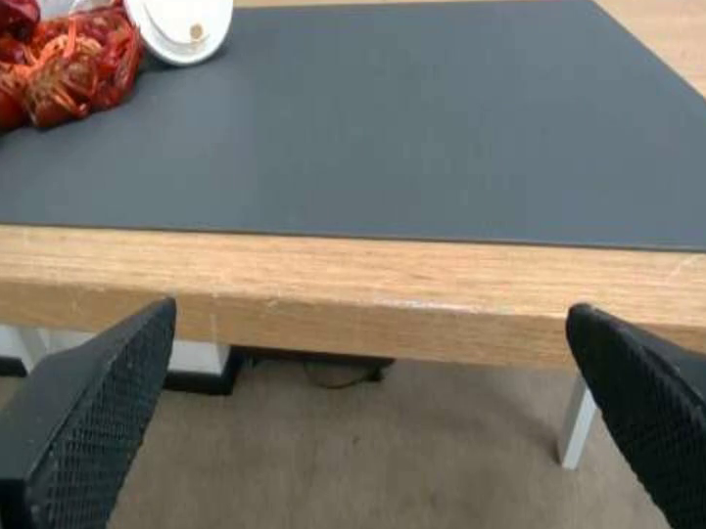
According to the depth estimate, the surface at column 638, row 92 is 29.5 cm from the camera.
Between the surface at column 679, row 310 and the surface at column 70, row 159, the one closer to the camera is the surface at column 679, row 310.
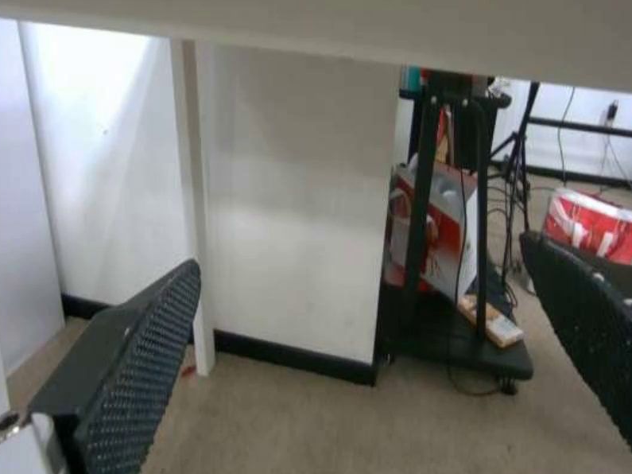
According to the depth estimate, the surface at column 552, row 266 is 10.0 cm from the camera.
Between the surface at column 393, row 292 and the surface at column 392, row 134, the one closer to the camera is the surface at column 392, row 134.
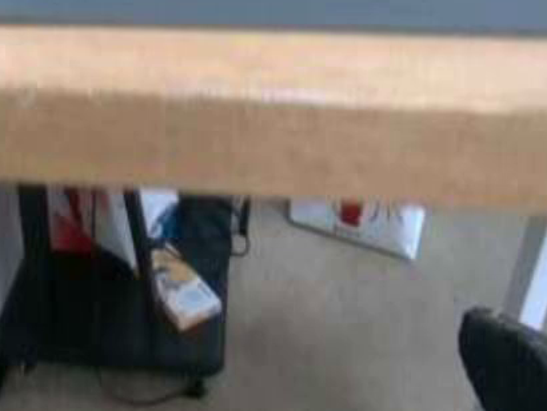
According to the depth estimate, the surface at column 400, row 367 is 124.1 cm from the camera.
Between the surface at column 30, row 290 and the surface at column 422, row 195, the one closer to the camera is the surface at column 422, row 195.
